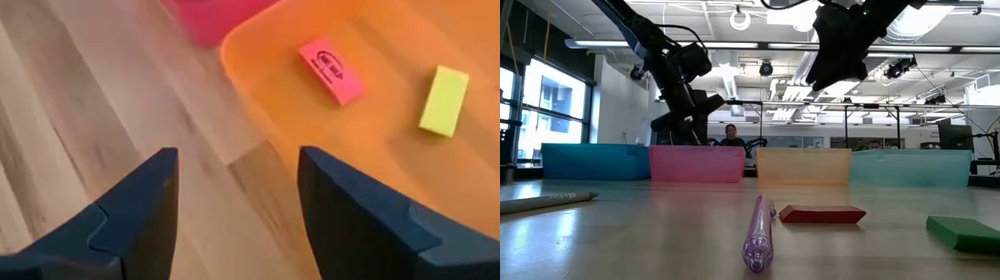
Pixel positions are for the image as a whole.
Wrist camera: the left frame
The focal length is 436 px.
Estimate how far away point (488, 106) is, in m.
0.279
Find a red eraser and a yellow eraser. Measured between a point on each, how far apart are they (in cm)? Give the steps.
Red eraser: pixel (331, 70), depth ≈ 29.5 cm
Yellow eraser: pixel (445, 101), depth ≈ 27.6 cm
Difference in the image plane ≈ 7.1 cm
Depth difference = 29.5 - 27.6 = 1.9 cm
Distance = √(difference in the image plane² + depth difference²) = √(7.1² + 1.9²) = 7.3 cm
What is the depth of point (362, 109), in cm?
29.0
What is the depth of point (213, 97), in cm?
30.9
